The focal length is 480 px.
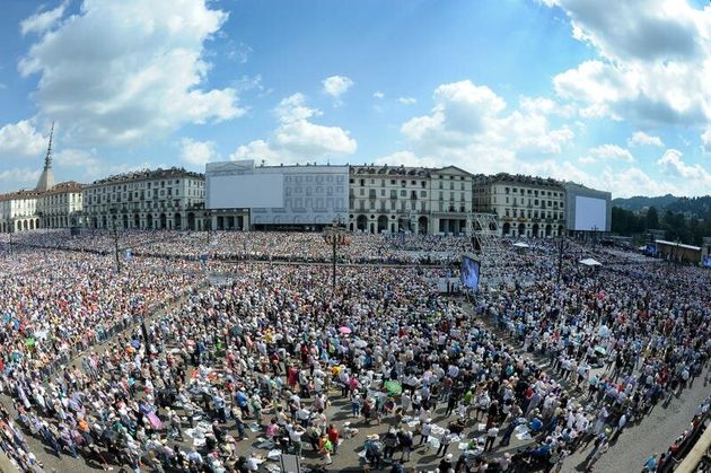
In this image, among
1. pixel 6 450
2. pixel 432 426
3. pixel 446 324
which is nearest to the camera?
pixel 6 450

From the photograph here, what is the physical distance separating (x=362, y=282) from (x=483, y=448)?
21.9 metres

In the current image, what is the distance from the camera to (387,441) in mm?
11648

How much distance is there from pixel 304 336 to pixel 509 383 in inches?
341

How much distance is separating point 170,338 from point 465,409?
14179 millimetres

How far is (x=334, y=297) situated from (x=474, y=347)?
1251cm

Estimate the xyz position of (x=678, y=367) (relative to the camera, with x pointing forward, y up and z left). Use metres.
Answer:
(17.58, -4.83, -11.92)

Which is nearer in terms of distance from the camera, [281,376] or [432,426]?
[432,426]

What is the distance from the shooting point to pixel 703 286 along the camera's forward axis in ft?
125

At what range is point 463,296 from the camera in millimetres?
33250

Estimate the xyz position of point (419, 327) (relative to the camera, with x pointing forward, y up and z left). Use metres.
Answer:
(21.00, -4.03, -2.81)

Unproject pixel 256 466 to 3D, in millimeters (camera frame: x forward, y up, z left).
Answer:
(10898, -5263, 2257)

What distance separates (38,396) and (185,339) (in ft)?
19.9

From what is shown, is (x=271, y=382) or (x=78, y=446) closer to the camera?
(x=78, y=446)

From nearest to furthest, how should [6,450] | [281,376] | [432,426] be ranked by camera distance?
1. [6,450]
2. [432,426]
3. [281,376]

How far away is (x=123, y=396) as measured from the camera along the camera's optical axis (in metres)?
14.9

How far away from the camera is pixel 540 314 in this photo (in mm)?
25531

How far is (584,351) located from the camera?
64.3ft

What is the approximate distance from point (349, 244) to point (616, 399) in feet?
151

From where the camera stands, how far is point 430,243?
206ft

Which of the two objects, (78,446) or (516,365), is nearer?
(78,446)

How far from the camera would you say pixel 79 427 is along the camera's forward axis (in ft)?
40.6

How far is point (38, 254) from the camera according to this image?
57875mm
